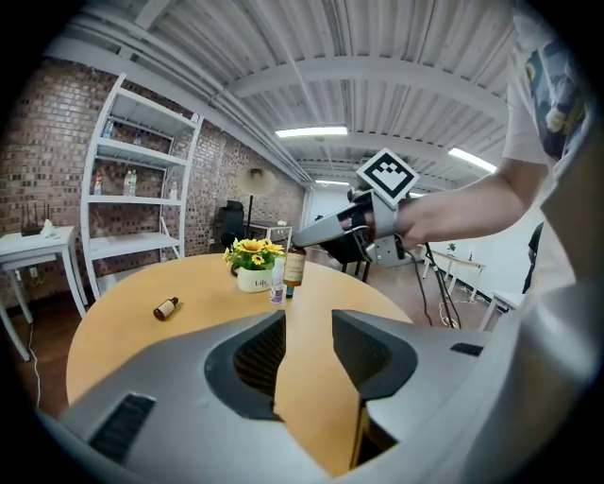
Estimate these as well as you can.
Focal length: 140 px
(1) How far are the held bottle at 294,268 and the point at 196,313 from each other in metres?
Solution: 0.32 m.
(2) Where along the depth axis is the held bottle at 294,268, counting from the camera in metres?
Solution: 0.19 m.
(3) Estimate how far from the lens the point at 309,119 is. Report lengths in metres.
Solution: 2.37 m.
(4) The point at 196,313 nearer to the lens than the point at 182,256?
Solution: Yes.
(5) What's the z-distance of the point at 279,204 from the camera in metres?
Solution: 4.52 m.
